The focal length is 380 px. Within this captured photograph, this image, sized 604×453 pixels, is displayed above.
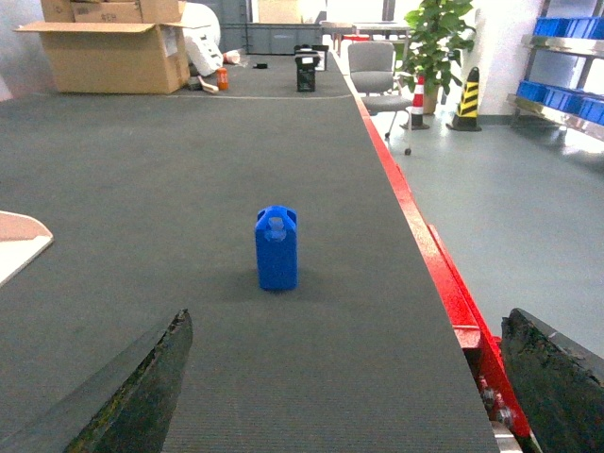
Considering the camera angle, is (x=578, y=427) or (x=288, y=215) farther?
(x=288, y=215)

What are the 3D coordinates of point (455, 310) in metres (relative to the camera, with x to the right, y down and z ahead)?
(0.164, 0.086, 0.428)

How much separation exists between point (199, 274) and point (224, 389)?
6.99 inches

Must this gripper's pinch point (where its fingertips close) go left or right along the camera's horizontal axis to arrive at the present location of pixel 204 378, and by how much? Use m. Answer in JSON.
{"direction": "left", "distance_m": 0.106}

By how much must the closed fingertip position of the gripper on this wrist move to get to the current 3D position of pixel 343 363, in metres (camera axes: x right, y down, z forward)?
(0.021, 0.100, 0.255)

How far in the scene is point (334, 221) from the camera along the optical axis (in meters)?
0.603

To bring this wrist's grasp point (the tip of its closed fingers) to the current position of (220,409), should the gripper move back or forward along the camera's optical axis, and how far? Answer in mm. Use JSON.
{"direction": "forward", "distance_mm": 214}

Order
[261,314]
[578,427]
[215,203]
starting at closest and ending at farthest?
[578,427] < [261,314] < [215,203]

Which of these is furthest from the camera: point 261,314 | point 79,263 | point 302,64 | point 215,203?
point 302,64

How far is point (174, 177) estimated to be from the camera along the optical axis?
762 mm

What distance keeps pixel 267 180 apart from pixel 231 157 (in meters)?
0.166

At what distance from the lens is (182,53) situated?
1.603 metres

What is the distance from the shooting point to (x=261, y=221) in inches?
16.07

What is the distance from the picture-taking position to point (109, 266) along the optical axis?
0.487 metres

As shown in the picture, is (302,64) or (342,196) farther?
(302,64)

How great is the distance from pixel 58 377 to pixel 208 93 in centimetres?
135.9

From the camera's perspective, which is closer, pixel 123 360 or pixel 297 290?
pixel 123 360

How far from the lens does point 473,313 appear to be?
1.370 feet

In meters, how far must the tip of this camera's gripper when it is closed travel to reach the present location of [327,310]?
0.323

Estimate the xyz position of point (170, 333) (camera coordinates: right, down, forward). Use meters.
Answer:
(-0.031, 0.022, 0.084)

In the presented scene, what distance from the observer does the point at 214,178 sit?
0.759 metres

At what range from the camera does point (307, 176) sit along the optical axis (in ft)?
2.524

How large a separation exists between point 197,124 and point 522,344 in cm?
114.4

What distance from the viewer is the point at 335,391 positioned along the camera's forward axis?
331 mm

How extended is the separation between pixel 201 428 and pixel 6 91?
165.9cm

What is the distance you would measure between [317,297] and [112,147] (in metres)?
0.753

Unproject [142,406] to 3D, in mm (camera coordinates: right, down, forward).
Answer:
(-34, 34, 74)
